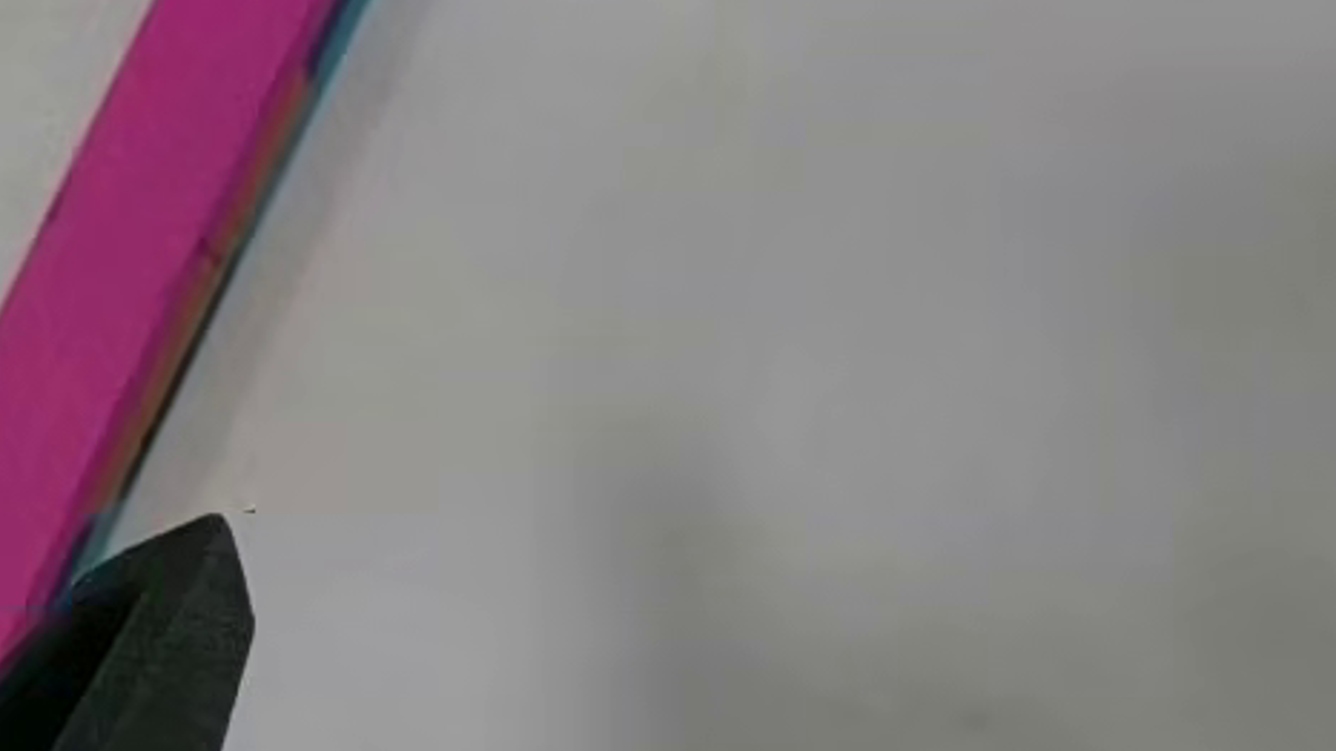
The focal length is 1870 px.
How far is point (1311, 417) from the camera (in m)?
0.21
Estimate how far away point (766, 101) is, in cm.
22.9
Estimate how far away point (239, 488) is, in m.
0.23
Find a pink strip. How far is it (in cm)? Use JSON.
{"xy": [61, 394], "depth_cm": 21.4}
